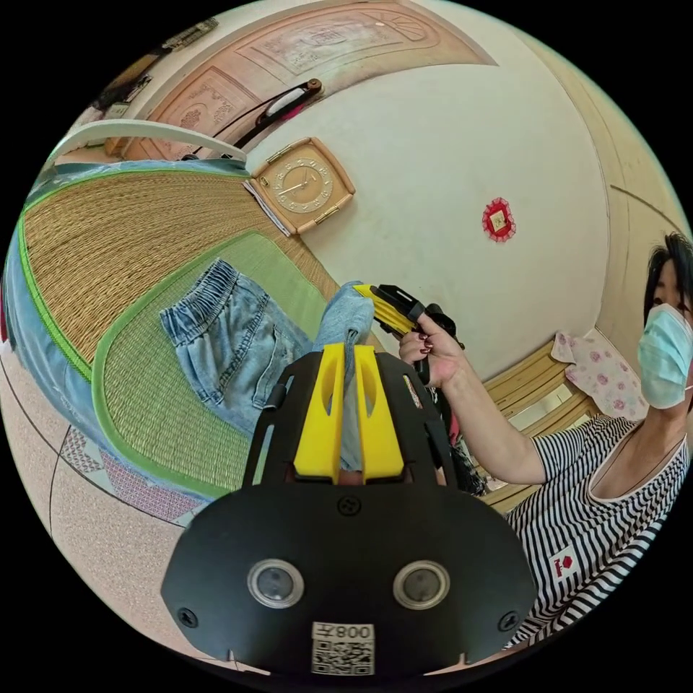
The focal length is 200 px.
Q1. Find the depth of the point at (301, 262). No need to be exact. Spell it out.
A1. eight hundred twenty-three millimetres

Q2. The point at (291, 517) is how far from the point at (301, 262)? No need to be exact. Spell it out.
A2. nine hundred twenty millimetres

Q3. What's the distance from my viewpoint to the point at (452, 222)? No need to be exact. Spell it out.
A3. nine hundred fifteen millimetres

Q4. Hey, which is nearer the camera, the point at (291, 517) or the point at (499, 363)?
A4. the point at (291, 517)

